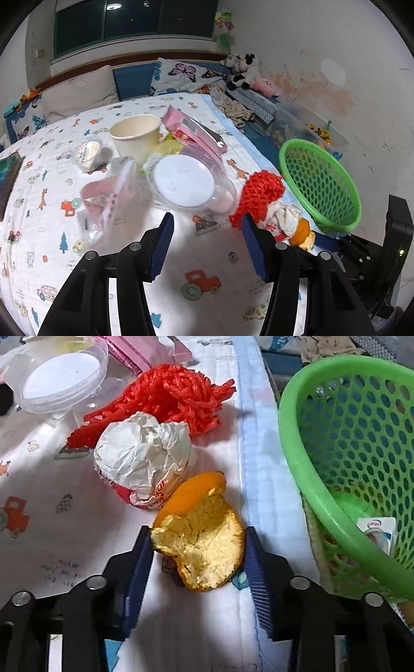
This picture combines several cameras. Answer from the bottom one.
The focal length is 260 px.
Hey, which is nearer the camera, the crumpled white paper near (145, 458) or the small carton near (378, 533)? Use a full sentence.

Between the crumpled white paper near (145, 458) and the small carton near (378, 533), the lens is nearest to the crumpled white paper.

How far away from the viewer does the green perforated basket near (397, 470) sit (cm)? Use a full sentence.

The green perforated basket near (397, 470) has a depth from the camera of 29.8 cm.

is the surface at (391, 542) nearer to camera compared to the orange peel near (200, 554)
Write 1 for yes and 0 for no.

0

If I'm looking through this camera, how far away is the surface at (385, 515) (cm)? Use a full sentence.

Seen from the camera, the surface at (385, 515) lies at a depth of 34.5 cm.

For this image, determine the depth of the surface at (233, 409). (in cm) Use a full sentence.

The surface at (233, 409) has a depth from the camera of 19.7 cm.

